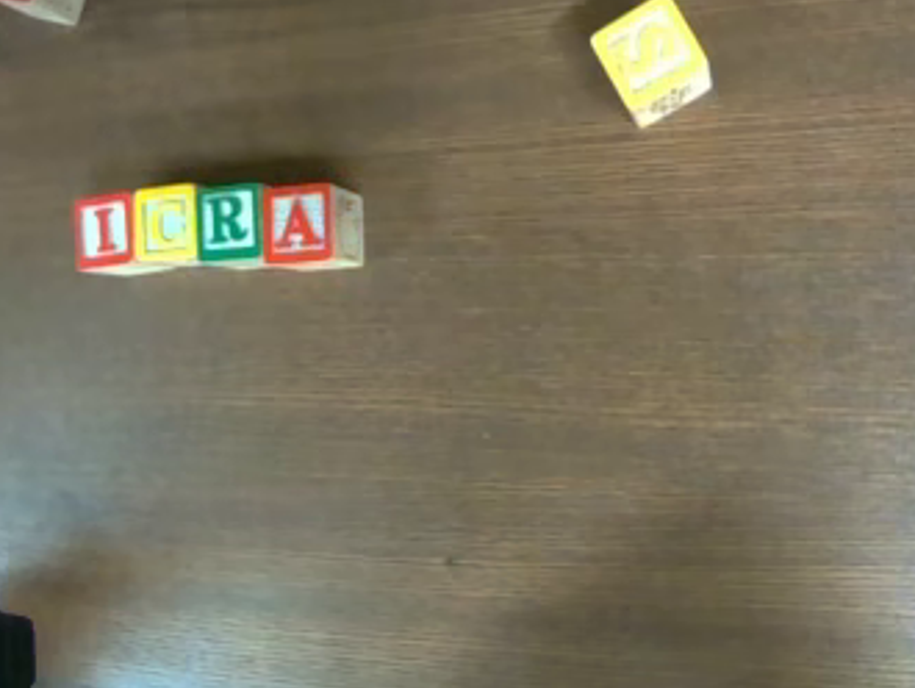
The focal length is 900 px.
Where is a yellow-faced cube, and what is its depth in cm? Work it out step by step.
Pixel: (164, 203)
Edges: (166, 187), (166, 267)
Apparent span = 267 − 187 = 80 px
Physical span ≈ 3.2 cm
Distance from the camera = focal length × physical span / apparent span = 900 × 3.2 / 80 = 36.0 cm
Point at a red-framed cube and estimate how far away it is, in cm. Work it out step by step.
Pixel: (314, 212)
Edges: (264, 226), (361, 226)
Apparent span = 361 − 264 = 97 px
Physical span ≈ 3.9 cm
Distance from the camera = focal length × physical span / apparent span = 900 × 3.9 / 97 = 36.2 cm
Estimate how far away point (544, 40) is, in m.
0.354
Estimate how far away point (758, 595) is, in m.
0.322
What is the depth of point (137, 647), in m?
0.403
